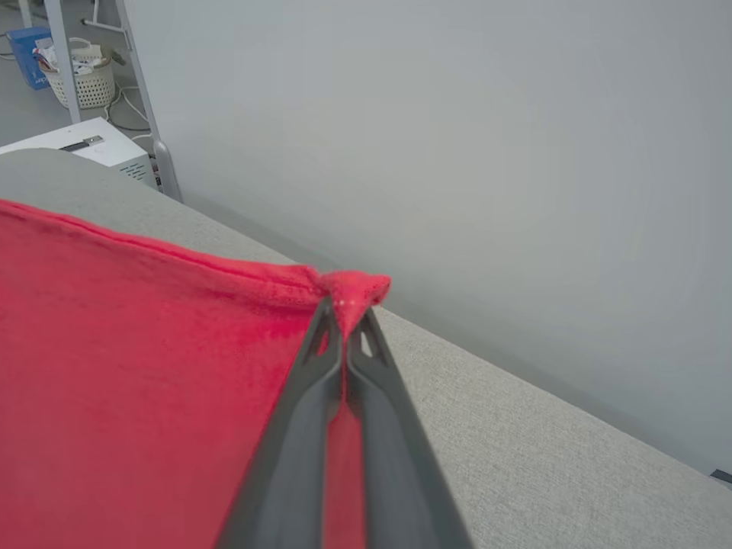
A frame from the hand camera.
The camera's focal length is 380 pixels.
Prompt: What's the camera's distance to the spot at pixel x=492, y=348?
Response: 58.7 cm

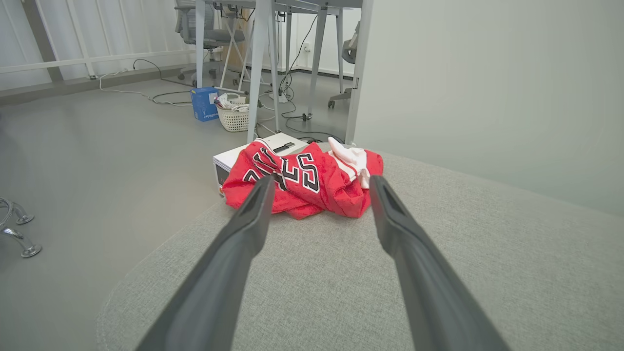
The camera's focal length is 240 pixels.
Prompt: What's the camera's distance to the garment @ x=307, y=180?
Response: 30.5 cm

